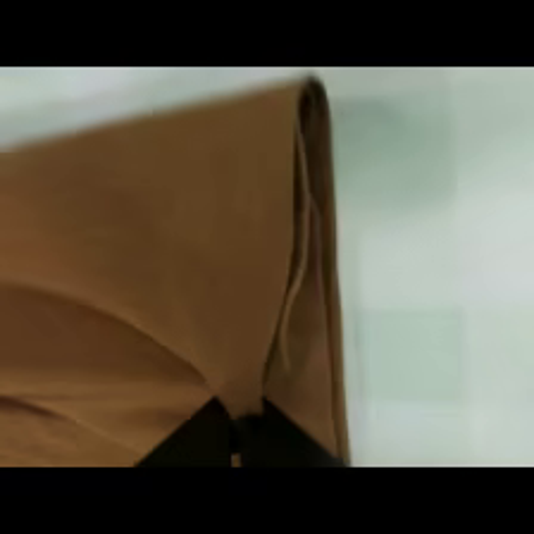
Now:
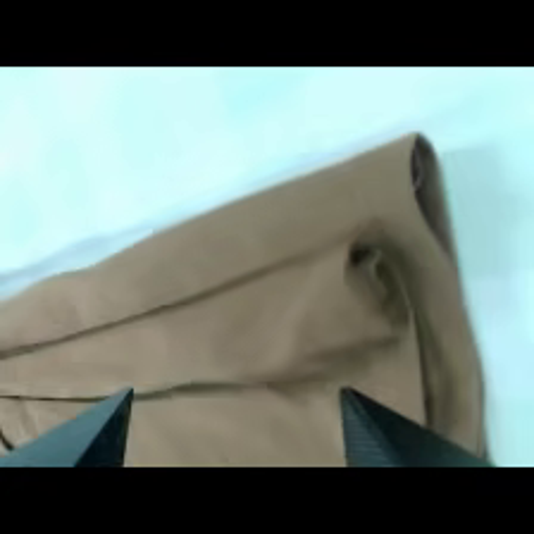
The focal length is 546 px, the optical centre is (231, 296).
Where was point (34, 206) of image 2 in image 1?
out of view
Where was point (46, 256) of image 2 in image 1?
out of view
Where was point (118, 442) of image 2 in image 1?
on the gripper
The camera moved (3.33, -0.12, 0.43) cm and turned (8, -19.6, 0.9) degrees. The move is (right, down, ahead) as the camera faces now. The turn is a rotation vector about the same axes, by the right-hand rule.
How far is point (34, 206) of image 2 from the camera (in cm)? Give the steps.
In image 1: out of view, so can't triangulate
Depth by eye ≈ 37.3 cm
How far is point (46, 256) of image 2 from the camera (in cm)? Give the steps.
In image 1: out of view, so can't triangulate
Depth by eye ≈ 38.0 cm
